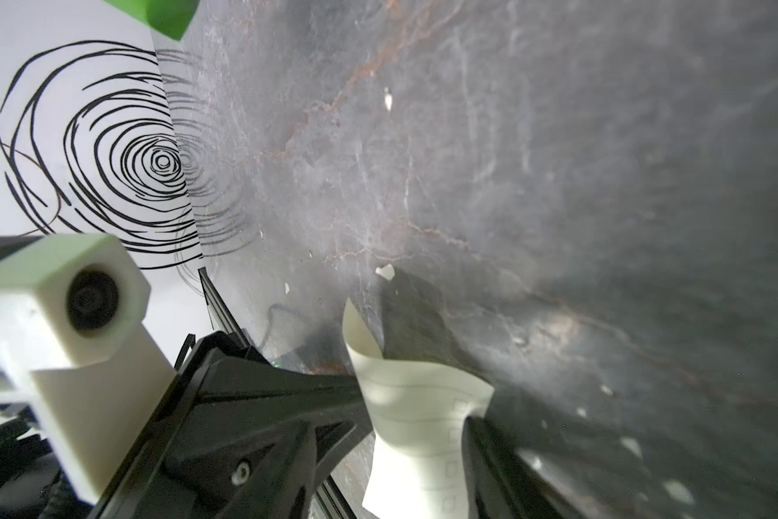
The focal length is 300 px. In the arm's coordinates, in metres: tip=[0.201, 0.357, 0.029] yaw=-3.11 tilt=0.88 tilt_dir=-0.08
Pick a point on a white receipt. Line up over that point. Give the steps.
White receipt: pixel (421, 397)
Where the gripper would land: (420, 410)
Error right in the image ≈ 0.000 m
Error up in the image ≈ 0.004 m
Image right, in the arm's axes = (cos(yaw), sin(yaw)) = (cos(-3.11), sin(-3.11)) = (-1.000, -0.032)
Image up, in the arm's axes = (-sin(yaw), cos(yaw)) = (0.032, -1.000)
Move = error right · image right + error up · image up = 0.000 · (-1.000, -0.032) + 0.004 · (0.032, -1.000) = (0.000, -0.004) m
New position = tip + move = (0.201, 0.357) + (0.000, -0.004) = (0.201, 0.353) m
Length of the move = √(0.000² + (-0.004)²) = 0.004 m
Lined up before moving (within 0.02 m)? 0.004 < 0.02, so yes
